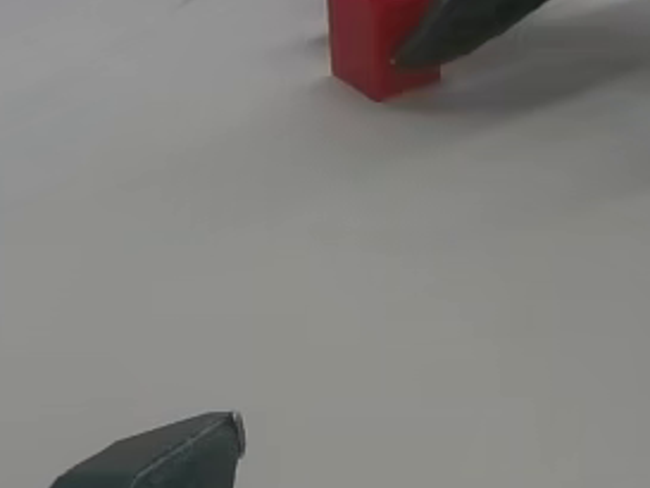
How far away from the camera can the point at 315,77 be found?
1.172 feet

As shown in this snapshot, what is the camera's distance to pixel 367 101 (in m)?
0.341

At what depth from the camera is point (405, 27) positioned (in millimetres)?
336

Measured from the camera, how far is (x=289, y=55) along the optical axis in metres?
0.372

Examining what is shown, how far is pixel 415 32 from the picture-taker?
33.5 cm

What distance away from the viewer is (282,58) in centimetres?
37.1

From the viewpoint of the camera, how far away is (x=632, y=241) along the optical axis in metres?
0.267

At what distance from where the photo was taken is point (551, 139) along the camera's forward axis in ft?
1.027
